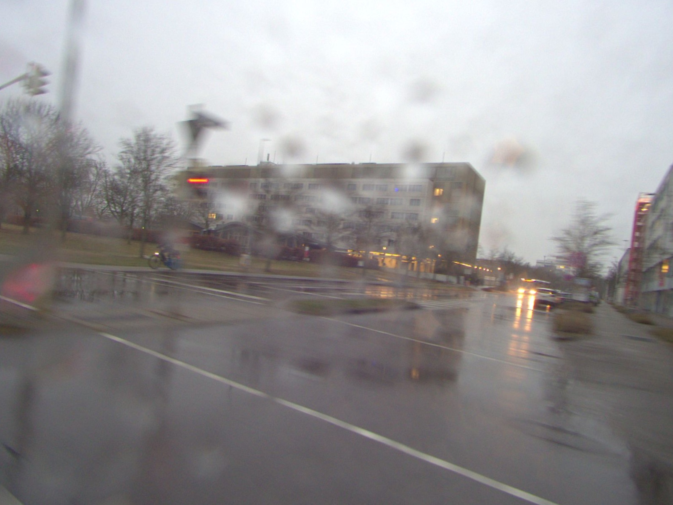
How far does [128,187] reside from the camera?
27919mm

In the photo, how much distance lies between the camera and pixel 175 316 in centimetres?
835

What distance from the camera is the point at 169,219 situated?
839cm

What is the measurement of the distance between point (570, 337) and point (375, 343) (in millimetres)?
9535

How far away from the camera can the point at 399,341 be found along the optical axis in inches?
375

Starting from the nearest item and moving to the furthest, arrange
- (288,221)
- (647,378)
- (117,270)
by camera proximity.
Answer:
(647,378)
(117,270)
(288,221)

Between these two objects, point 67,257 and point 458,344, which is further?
point 67,257

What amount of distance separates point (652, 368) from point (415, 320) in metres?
6.30

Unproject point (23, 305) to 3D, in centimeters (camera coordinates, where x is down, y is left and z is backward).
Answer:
(96, 587, -781)

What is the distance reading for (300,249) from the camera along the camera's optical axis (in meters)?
61.8

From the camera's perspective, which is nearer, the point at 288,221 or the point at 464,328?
the point at 464,328

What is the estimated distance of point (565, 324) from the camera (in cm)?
1632

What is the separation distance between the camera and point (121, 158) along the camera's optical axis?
1145 inches

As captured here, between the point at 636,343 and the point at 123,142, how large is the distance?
30.2 metres

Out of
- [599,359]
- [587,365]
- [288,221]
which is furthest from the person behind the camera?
[288,221]

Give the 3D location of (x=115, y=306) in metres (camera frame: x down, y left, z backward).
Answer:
(1.12, 4.75, -8.90)

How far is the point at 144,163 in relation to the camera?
2915 cm

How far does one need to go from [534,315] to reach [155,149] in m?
33.5

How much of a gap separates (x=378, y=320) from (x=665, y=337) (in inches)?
498

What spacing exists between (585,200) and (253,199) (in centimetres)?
2341

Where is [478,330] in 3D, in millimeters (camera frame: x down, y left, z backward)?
(2494, -4719, -13733)

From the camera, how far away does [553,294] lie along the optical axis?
3661 cm

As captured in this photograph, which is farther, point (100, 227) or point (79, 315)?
point (100, 227)
